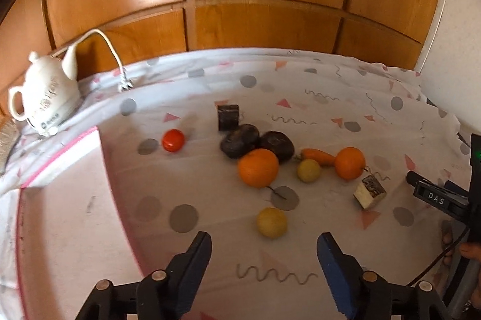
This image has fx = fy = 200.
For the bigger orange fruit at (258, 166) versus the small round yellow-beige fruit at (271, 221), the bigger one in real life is the bigger orange fruit.
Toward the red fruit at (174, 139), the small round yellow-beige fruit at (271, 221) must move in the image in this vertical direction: up.
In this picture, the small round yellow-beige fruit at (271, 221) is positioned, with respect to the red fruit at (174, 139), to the right.
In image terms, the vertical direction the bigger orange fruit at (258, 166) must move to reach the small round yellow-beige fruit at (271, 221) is down.
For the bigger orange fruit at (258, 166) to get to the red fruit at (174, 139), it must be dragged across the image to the left.
